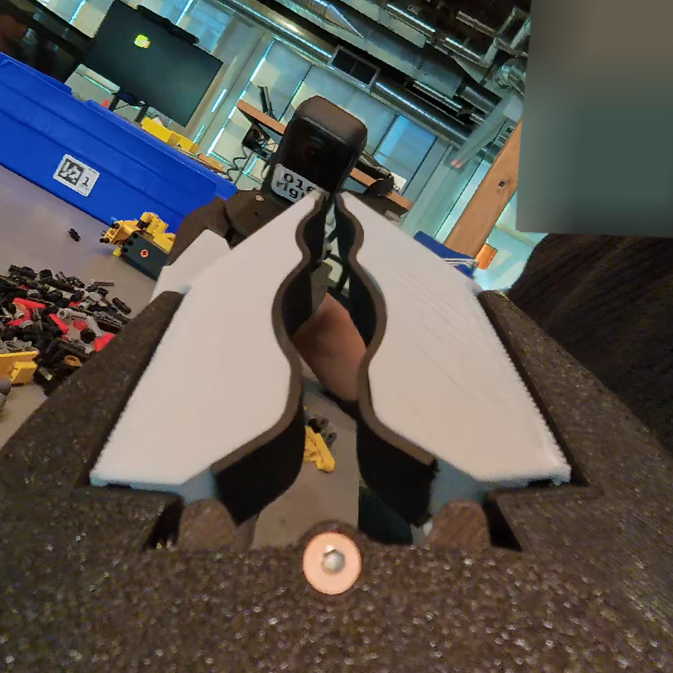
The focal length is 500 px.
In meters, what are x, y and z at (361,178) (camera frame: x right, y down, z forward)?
(0.094, -0.591, 1.724)

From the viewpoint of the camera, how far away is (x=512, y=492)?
0.068m

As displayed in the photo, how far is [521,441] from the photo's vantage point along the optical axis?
73mm

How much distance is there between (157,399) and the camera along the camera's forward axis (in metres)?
0.077

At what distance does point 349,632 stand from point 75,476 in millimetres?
39

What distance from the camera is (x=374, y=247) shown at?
4.20 inches

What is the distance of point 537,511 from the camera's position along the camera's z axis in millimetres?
66

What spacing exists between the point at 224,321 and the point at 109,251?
1.388 feet

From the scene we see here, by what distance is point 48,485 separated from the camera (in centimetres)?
6.7

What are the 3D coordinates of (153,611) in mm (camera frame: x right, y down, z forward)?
(-18, 25, 54)

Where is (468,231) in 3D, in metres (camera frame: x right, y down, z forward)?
(0.796, -0.665, 2.897)

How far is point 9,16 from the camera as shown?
5.275 ft

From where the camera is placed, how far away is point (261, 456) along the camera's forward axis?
0.238 ft

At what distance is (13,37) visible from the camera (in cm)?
167.3
